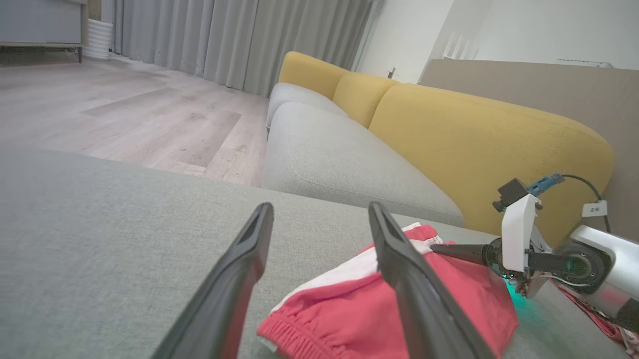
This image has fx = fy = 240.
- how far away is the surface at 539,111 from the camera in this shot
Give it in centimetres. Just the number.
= 68.8
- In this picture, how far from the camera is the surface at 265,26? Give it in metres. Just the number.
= 3.059
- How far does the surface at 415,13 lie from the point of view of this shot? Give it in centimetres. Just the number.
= 200.9
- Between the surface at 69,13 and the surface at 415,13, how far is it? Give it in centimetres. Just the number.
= 279.0
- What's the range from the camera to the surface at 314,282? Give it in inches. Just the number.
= 7.8
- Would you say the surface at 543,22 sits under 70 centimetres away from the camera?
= nope
